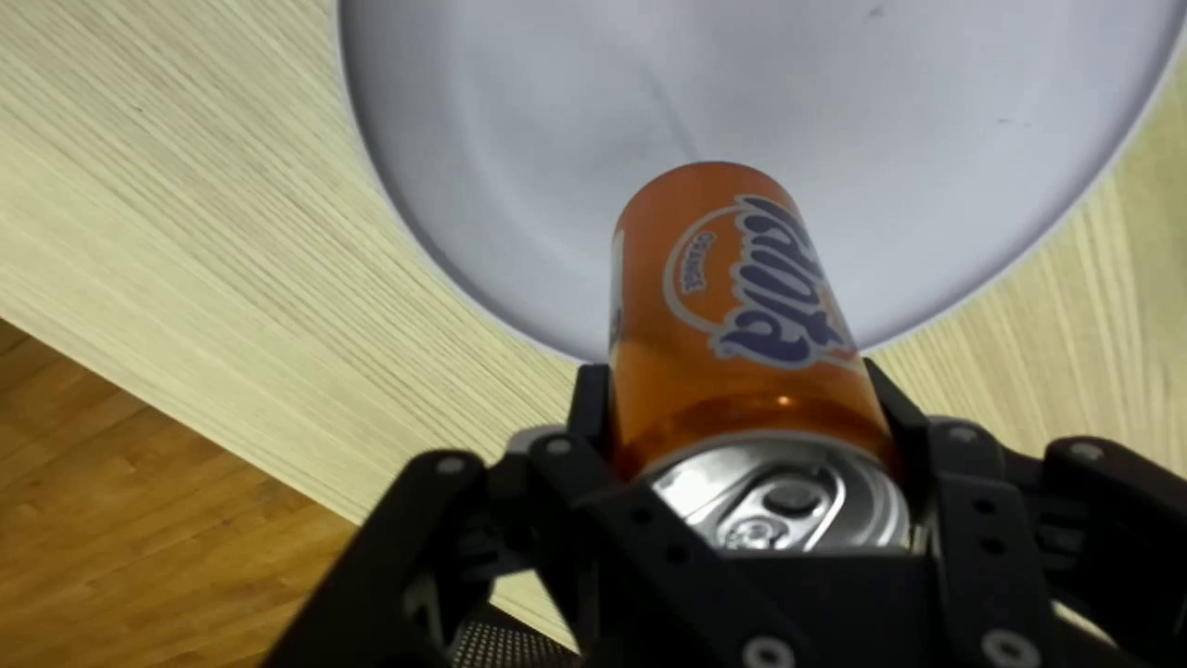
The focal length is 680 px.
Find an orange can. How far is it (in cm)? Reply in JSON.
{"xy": [735, 358], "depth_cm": 13.0}
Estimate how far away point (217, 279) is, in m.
0.285
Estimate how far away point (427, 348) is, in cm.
31.2
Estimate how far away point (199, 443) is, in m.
1.430
